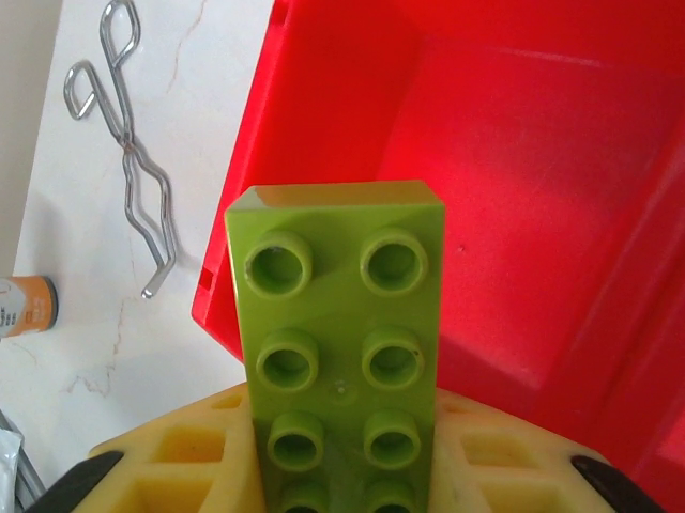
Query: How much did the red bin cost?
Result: Can't tell from the photo
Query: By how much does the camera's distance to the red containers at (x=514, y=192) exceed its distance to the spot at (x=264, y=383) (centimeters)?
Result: approximately 9.6 cm
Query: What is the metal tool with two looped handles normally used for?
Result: Gripping and lifting hot items
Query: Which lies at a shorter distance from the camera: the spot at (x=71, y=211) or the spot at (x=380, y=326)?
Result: the spot at (x=380, y=326)
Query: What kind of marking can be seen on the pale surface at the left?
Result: It has thin, brownish, vein-like lines running across it.
